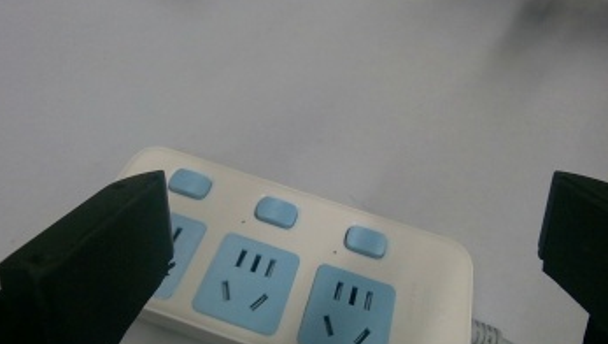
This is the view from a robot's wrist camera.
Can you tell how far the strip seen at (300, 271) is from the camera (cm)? around 16.0 centimetres
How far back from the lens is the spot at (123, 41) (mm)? around 262 millimetres
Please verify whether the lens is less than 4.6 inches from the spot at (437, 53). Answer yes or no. no
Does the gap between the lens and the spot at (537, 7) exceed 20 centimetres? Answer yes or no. yes
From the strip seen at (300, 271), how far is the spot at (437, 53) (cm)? around 20.8 centimetres
